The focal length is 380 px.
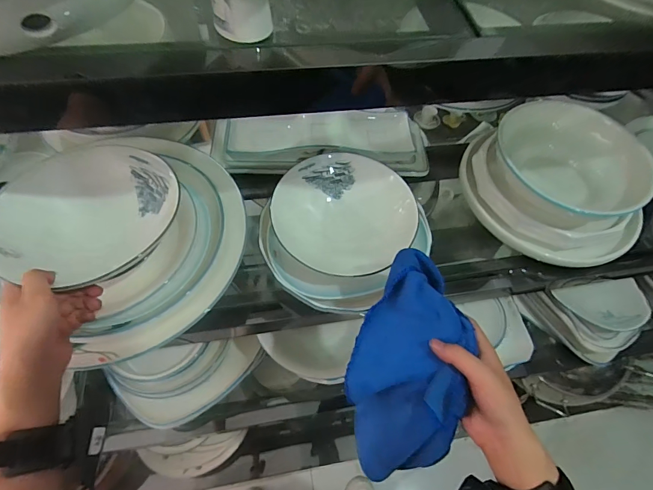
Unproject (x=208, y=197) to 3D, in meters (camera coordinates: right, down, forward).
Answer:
(-0.179, -0.072, 0.569)

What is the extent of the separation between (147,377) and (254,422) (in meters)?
1.619

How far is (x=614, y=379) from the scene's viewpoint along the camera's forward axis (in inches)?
45.55

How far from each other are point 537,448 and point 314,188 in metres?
0.459

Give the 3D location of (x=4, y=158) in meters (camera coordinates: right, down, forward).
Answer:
(-0.592, -0.160, 0.693)

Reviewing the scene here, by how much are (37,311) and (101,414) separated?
12.3 cm

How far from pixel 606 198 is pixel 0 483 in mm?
900

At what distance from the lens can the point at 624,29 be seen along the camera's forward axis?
375mm

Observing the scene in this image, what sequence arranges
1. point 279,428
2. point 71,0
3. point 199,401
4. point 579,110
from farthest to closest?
point 279,428, point 199,401, point 579,110, point 71,0

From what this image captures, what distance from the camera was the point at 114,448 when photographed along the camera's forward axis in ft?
3.551

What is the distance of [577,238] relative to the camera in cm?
68.3

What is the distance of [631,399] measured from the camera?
1389 millimetres

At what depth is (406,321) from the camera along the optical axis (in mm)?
434

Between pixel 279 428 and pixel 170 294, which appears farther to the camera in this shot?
pixel 279 428

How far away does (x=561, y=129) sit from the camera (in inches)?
27.15

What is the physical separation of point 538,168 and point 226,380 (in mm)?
766

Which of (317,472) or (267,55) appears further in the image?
(317,472)

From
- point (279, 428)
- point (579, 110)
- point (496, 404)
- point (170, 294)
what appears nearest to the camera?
point (496, 404)

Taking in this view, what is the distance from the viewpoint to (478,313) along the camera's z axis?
0.893 meters

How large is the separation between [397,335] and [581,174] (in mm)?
533

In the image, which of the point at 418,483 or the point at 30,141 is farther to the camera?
the point at 418,483

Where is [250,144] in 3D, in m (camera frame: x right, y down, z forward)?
(-0.145, -0.190, 0.716)

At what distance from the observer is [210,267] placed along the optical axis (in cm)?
51.8
